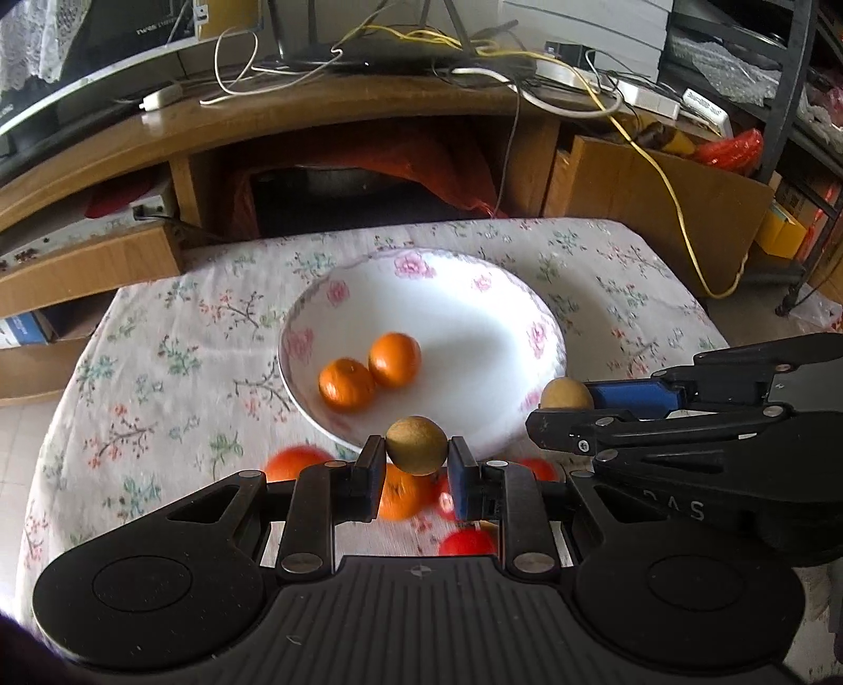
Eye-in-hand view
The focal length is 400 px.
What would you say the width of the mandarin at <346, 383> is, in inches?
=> 1.2in
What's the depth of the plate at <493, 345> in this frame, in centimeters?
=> 27.3cm
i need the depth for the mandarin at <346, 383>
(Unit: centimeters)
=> 21.6cm
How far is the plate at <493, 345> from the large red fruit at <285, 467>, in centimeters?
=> 16.3cm
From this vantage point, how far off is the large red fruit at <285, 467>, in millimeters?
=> 175mm
